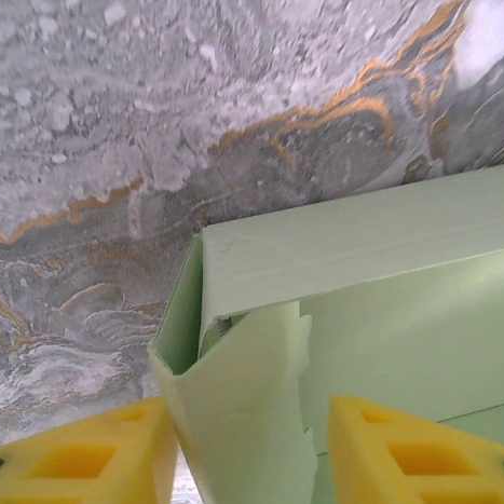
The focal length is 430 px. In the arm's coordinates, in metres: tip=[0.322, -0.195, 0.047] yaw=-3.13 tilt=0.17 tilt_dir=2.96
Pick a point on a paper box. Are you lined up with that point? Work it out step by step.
Paper box: at (430, 299)
Going straight down, the gripper lands at: (252, 419)
Gap right in the picture ~ 0.061 m
Gap up in the picture ~ 0.002 m
Picture right, in the arm's axes = (cos(yaw), sin(yaw)) = (cos(-3.13), sin(-3.13)) = (-1.000, -0.012)
Picture up, in the arm's axes = (-sin(yaw), cos(yaw)) = (0.012, -1.000)
Move = gap right * picture right + gap up * picture up = 0.061 * (-1.000, -0.012) + 0.002 * (0.012, -1.000) = (-0.061, -0.003) m
Goal = tip + move = (0.322, -0.195) + (-0.061, -0.003) = (0.261, -0.198) m
Length of the move = sqrt((-0.061)**2 + (-0.003)**2) = 0.061 m
Lined up (within 0.02 m)? 0.061 >= 0.02, so no
